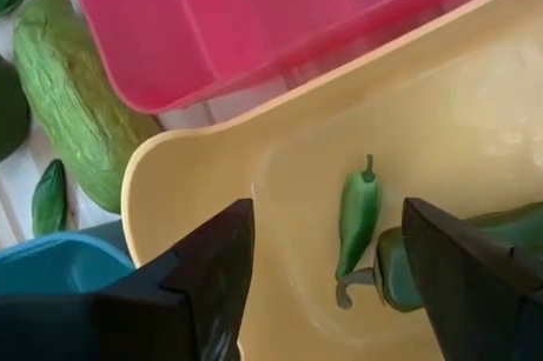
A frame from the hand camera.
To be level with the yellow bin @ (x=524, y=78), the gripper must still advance 60 millimetres.
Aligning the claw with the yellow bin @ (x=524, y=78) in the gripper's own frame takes 84 millimetres to the right and 29 millimetres up.
